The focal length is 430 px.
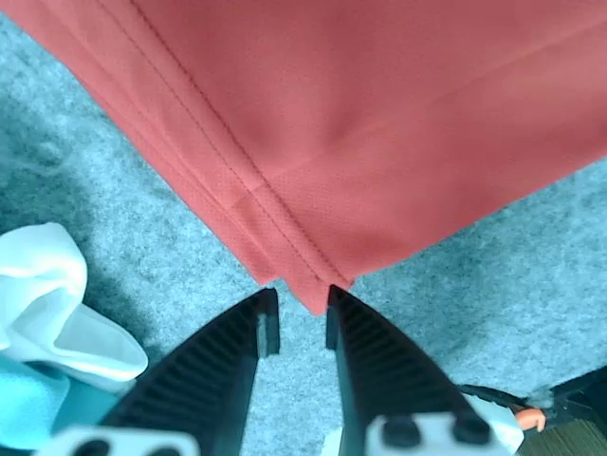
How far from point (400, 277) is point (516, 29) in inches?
4.11

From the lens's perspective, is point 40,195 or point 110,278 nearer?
point 40,195

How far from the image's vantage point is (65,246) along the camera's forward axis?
0.457ft

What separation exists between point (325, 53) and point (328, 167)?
0.039 m

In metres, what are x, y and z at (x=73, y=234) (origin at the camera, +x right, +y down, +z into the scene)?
(-0.085, 0.002, 0.160)

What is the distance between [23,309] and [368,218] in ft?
0.399

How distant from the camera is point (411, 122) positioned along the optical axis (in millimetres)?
151

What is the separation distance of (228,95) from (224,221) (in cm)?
4.7

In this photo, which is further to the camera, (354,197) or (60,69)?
(354,197)

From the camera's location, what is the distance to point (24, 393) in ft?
0.427

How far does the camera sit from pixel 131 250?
6.59 inches

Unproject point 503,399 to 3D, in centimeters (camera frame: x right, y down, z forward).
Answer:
(11.9, 10.1, 25.5)

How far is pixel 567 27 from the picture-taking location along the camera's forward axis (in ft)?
0.456

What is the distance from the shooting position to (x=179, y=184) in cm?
15.4

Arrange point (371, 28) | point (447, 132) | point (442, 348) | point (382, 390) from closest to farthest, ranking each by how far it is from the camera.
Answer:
1. point (382, 390)
2. point (371, 28)
3. point (447, 132)
4. point (442, 348)

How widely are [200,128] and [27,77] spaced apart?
0.052 metres

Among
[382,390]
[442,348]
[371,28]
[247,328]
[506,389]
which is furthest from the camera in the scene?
[506,389]

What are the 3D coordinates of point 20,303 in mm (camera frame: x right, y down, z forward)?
(-88, 23, 135)

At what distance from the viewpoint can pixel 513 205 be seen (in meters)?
0.177

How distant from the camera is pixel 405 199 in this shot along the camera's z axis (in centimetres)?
16.4

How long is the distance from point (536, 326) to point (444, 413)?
17.2 cm

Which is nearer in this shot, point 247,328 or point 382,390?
point 382,390

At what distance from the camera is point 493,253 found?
0.191 metres
